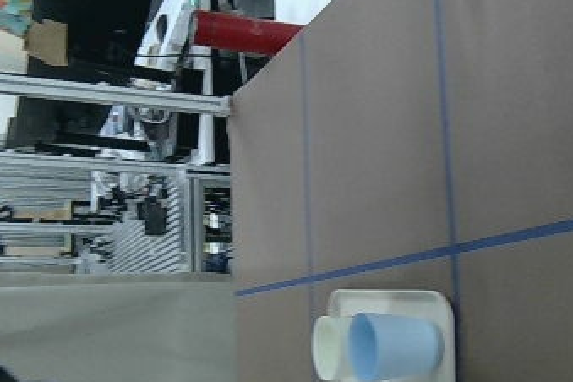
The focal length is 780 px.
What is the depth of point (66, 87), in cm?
144.9
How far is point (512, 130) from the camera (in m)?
0.746
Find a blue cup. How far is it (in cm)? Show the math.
Pixel: (392, 347)
Opposite edges: (347, 348), (442, 348)
Apparent size = 442 - 347 = 95 px
True size ≈ 10.4 cm
Depth = focal length * true size / apparent size = 780 * 10.4 / 95 = 85.4 cm
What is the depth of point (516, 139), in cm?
74.1
